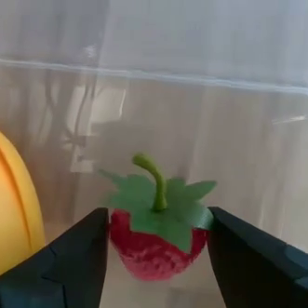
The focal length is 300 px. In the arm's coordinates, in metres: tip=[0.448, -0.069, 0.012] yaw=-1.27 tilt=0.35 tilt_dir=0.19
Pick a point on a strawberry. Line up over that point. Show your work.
Strawberry: at (157, 232)
Where the gripper would land: (158, 220)
Offset right in the picture ≈ -0.002 m
Offset up in the picture ≈ 0.000 m
Picture right, in the arm's axes = (cos(yaw), sin(yaw)) = (cos(-1.27), sin(-1.27)) = (0.296, -0.955)
Picture up, in the arm's axes = (-sin(yaw), cos(yaw)) = (0.955, 0.296)
Move = offset right × picture right + offset up × picture up = -0.002 × (0.296, -0.955) + 0.000 × (0.955, 0.296) = (-0.001, 0.002) m
Target = tip + move = (0.448, -0.069) + (-0.001, 0.002) = (0.447, -0.067) m
Length of the move = √((-0.001)² + 0.002²) = 0.002 m
Lined up before the move (within 0.02 m)? 0.002 < 0.02, so yes
